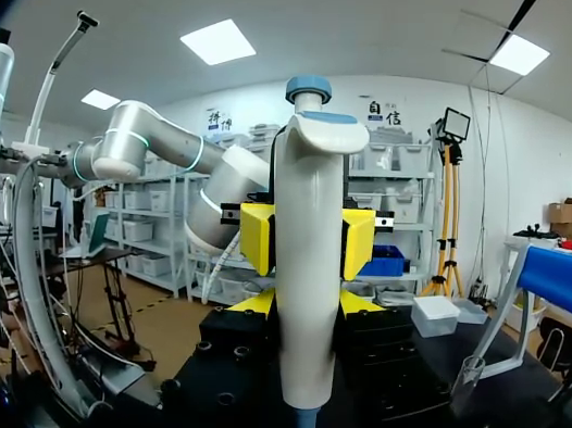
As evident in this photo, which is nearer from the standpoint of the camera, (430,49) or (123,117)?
(123,117)

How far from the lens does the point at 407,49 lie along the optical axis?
1566 millimetres

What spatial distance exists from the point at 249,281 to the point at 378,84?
2521mm

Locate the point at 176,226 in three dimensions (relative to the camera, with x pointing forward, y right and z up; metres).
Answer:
(2.609, -1.354, -0.159)

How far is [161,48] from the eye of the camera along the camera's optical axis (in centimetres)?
164.9

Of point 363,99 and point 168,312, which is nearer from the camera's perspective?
point 168,312

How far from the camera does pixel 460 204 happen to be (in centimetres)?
191.8

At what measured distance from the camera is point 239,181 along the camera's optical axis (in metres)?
0.34

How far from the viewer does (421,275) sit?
1594mm

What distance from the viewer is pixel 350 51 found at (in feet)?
5.91

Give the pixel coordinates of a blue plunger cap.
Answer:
[309, 87]

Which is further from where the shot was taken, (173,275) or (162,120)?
(173,275)

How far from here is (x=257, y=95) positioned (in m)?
2.57

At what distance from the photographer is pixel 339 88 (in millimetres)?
2276

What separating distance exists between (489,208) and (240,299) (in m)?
2.84

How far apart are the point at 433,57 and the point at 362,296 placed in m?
2.50

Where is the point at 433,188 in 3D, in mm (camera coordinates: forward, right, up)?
(1749, 1318, 225)

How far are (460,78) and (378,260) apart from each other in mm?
2327
